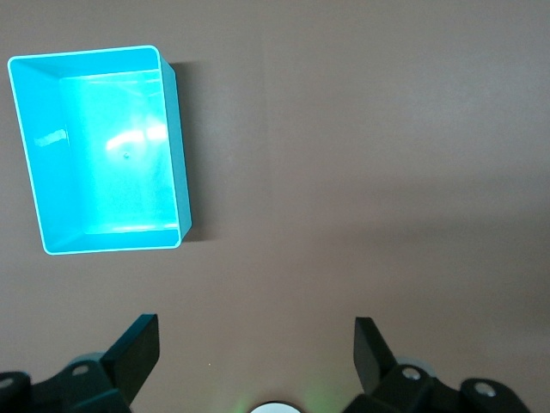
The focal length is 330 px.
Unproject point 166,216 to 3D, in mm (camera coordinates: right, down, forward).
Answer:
(-220, 12, 658)

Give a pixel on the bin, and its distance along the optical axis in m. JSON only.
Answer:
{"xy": [176, 129], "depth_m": 0.601}

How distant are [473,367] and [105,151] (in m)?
0.870

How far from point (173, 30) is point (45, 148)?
0.312m

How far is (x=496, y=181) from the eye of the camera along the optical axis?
628 mm

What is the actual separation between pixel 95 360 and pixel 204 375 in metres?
0.679

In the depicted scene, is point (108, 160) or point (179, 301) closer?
point (108, 160)

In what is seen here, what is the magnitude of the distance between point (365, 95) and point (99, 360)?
1.972 feet

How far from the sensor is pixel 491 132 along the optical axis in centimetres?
61.3

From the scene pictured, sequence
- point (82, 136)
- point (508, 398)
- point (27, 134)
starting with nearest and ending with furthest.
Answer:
point (508, 398)
point (27, 134)
point (82, 136)

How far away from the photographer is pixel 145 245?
57.9cm

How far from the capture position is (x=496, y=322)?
676 mm

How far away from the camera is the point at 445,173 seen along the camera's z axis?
62.8 cm

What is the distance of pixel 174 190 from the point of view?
56.6 centimetres

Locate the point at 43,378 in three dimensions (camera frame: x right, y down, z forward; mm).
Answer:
(-515, 369, 726)

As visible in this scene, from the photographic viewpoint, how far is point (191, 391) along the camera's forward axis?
723 mm

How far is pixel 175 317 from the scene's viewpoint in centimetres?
69.4

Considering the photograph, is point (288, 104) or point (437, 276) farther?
point (437, 276)
